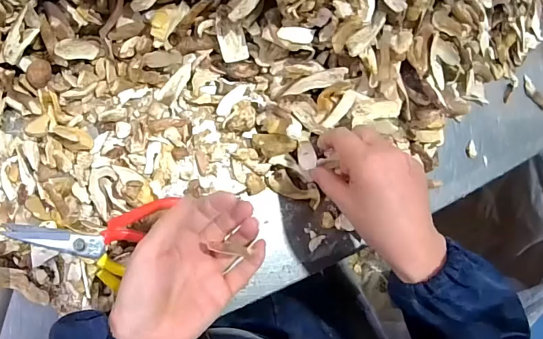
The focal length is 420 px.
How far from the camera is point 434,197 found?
18.64 inches

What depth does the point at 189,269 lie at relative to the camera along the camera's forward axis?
1.019ft

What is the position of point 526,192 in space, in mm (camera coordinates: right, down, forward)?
(532, 26, 764)

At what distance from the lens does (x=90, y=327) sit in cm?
25.7

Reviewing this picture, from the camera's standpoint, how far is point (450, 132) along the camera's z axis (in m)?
0.49

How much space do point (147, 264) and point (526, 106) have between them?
563 mm

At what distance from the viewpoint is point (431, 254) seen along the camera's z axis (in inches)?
12.51

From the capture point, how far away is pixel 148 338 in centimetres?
26.6

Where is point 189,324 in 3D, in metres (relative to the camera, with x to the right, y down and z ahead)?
(-0.058, 0.111, 0.284)

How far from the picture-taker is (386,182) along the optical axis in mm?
315

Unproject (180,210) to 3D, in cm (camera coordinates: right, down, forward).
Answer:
(-6.5, 2.9, 29.7)

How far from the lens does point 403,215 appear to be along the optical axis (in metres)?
0.32

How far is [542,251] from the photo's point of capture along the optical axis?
2.454 feet

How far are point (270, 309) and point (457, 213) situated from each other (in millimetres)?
755
